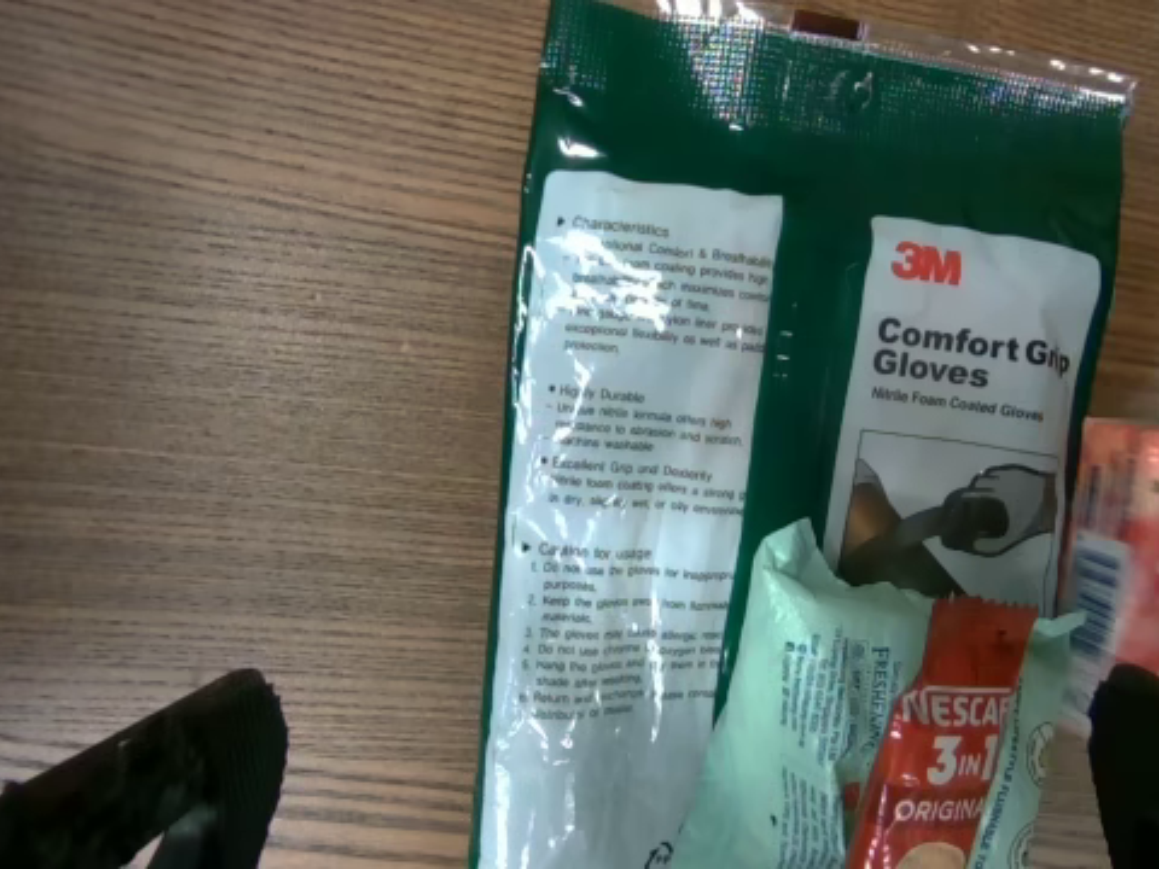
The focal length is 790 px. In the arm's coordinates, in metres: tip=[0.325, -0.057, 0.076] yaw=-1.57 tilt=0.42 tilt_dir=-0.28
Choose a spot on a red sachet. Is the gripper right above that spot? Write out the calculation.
Red sachet: pixel (935, 768)
Spot straight below the gripper: (645, 577)
Gap right in the picture ≈ 0.046 m
Gap up in the picture ≈ -0.024 m
Picture right, in the arm's axes = (cos(yaw), sin(yaw)) = (cos(-1.57), sin(-1.57)) = (0.001, -1.000)
Picture up, in the arm's axes = (-sin(yaw), cos(yaw)) = (1.000, 0.001)
Move = gap right × picture right + gap up × picture up = 0.046 × (0.001, -1.000) + (-0.024) × (1.000, 0.001) = (-0.024, -0.046) m
Target = tip + move = (0.325, -0.057) + (-0.024, -0.046) = (0.301, -0.103) m
Length of the move = √((-0.024)² + (-0.046)²) = 0.052 m
Lined up (within 0.02 m)? 0.052 ≥ 0.02, so no
